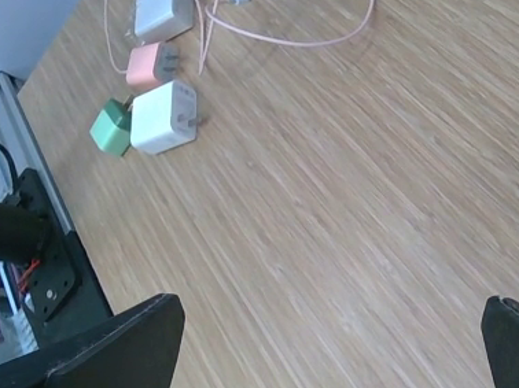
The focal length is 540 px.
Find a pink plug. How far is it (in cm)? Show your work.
Location: (151, 62)
Edge pixels: (128, 67), (177, 67)
Size in pixels = 177 - 128 = 49 px
Actual size ≈ 5.0 cm
Distance = focal length · actual size / size in pixels = 540 · 5.0 / 49 = 55.1 cm
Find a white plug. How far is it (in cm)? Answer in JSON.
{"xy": [164, 4], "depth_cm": 52.9}
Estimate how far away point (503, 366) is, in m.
0.136
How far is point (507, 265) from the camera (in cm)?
33.1
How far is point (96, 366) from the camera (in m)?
0.096
